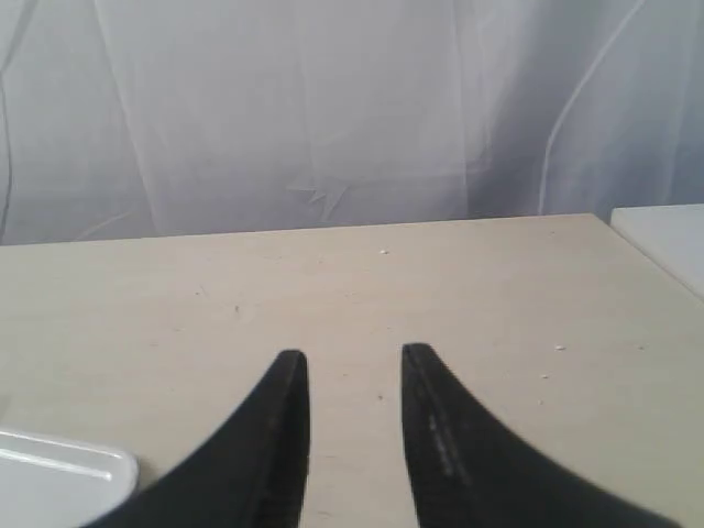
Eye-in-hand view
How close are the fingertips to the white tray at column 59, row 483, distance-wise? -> 32.7 cm
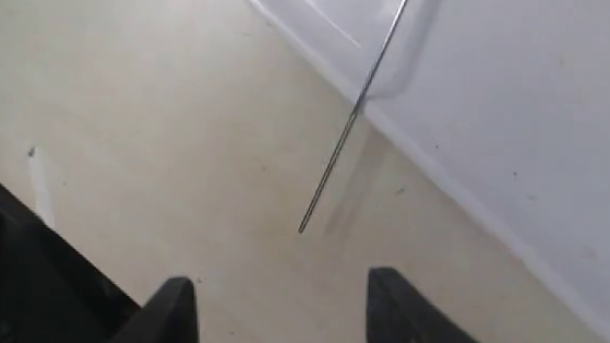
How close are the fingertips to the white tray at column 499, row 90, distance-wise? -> 14.1 cm
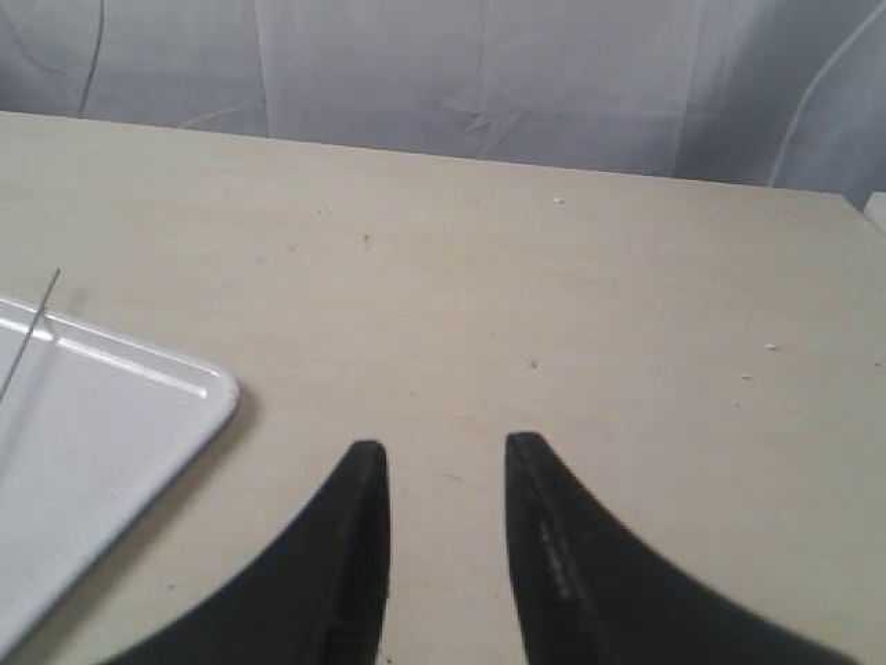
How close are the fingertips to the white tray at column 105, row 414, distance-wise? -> 29.9 cm
